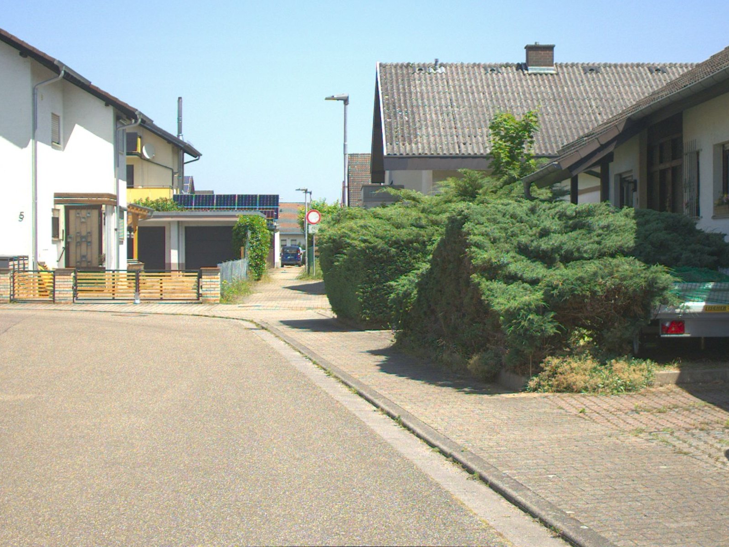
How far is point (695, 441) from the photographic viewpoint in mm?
11868

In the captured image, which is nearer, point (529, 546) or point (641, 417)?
point (529, 546)

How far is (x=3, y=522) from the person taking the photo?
28.6 feet

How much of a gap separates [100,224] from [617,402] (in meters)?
34.9

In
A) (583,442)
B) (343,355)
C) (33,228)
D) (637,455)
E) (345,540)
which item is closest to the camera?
(345,540)

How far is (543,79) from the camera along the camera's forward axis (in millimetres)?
48754

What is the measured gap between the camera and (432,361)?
794 inches

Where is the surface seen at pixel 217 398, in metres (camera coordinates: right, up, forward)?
(-1.48, -1.24, 15.65)

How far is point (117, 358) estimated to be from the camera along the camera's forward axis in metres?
20.5

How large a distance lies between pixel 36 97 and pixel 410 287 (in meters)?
23.5

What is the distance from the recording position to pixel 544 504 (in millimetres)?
9310

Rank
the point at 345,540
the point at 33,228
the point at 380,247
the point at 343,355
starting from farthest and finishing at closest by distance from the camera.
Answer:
1. the point at 33,228
2. the point at 380,247
3. the point at 343,355
4. the point at 345,540

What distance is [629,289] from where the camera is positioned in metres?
15.5

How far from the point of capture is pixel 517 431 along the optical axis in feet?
42.6

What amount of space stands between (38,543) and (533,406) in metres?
7.40

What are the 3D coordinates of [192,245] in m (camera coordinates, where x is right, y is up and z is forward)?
(-7.05, 1.14, 63.87)

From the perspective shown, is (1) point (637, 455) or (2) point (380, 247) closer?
(1) point (637, 455)

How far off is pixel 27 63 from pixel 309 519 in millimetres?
35658

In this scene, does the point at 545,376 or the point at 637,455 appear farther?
the point at 545,376

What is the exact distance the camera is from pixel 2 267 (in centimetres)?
3990

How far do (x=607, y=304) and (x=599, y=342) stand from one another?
6.59 feet

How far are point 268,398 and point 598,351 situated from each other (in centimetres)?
337

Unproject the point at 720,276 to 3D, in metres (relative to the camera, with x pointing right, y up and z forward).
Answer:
(3.98, -0.03, 17.51)
